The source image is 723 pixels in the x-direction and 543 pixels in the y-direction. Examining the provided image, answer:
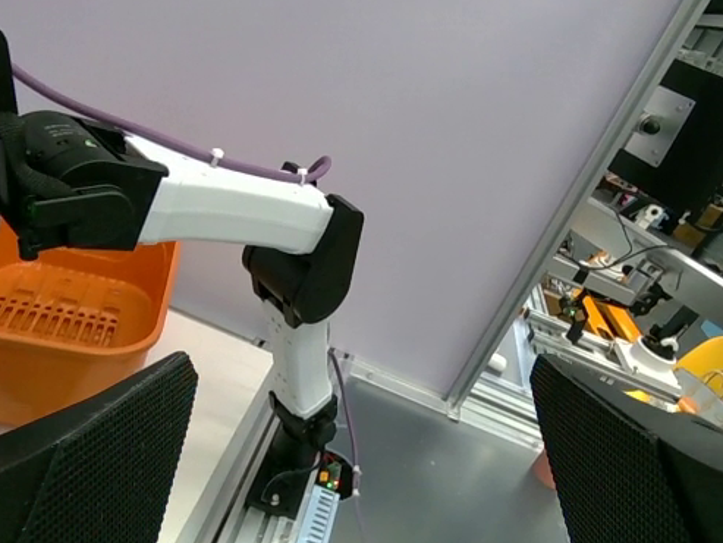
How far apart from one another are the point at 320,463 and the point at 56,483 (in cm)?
77.1

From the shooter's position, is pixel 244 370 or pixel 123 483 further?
pixel 244 370

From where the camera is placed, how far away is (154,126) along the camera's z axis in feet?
3.179

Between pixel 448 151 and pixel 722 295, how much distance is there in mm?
564

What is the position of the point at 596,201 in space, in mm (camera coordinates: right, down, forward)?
(461, -136, 1118)

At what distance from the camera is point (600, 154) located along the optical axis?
86.1 centimetres

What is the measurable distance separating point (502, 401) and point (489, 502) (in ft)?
0.961

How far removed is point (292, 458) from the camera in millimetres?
766

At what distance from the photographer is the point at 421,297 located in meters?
1.016

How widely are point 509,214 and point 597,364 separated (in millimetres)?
689

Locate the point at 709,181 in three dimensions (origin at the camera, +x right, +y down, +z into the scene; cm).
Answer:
(56.7, -14.7, 92.2)

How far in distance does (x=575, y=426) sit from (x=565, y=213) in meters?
0.843

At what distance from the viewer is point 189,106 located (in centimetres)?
94.2

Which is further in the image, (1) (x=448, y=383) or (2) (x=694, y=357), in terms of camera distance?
(2) (x=694, y=357)

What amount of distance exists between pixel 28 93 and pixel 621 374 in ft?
4.623

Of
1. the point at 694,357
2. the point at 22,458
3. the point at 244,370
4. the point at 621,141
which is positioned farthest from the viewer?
the point at 694,357

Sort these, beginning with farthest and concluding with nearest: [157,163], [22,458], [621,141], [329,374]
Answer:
1. [621,141]
2. [329,374]
3. [157,163]
4. [22,458]

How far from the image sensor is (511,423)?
3.599 feet

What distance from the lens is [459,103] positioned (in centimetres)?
86.8

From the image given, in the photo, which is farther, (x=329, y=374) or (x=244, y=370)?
(x=244, y=370)

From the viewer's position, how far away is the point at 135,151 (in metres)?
0.356

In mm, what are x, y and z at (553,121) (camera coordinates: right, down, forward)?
(287, -224, 857)

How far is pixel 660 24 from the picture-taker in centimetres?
78.6
